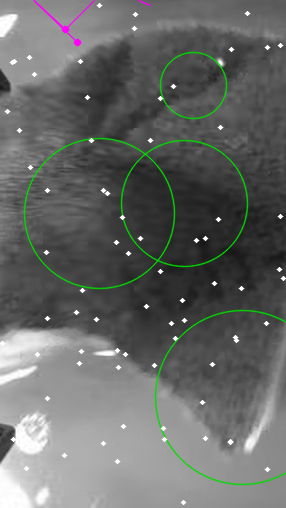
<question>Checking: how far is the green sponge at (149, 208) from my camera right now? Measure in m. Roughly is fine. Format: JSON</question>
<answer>{"estimate_m": 0.08}</answer>
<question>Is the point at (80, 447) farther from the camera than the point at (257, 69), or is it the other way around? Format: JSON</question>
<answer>{"estimate": "point at (80, 447)"}</answer>
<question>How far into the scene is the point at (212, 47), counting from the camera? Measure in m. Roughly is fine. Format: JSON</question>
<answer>{"estimate_m": 0.08}</answer>
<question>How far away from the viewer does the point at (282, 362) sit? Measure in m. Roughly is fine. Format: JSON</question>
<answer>{"estimate_m": 0.10}</answer>
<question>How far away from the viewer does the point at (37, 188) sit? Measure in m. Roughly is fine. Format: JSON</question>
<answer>{"estimate_m": 0.09}</answer>
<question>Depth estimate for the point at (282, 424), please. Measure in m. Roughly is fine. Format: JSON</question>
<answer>{"estimate_m": 0.10}</answer>
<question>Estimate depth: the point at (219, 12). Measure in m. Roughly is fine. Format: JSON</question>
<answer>{"estimate_m": 0.11}</answer>
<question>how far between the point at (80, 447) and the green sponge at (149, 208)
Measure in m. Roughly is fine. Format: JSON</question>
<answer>{"estimate_m": 0.07}</answer>
